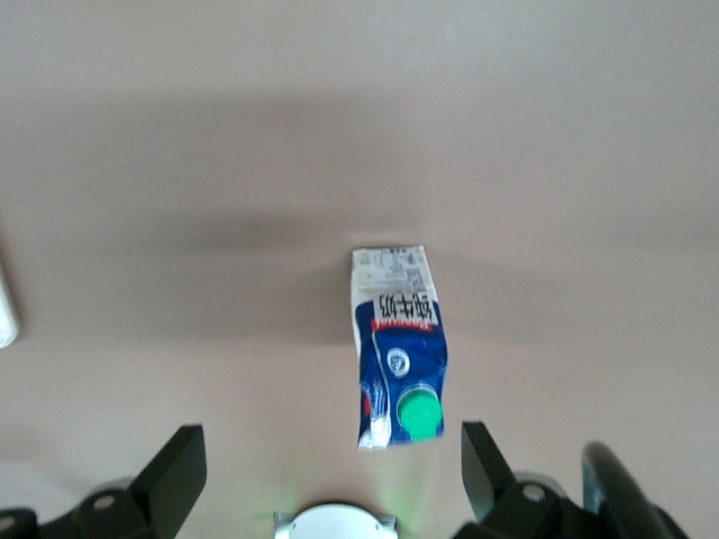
the green cap width across - 2.9 cm
the green cap depth from viewpoint - 29.5 cm
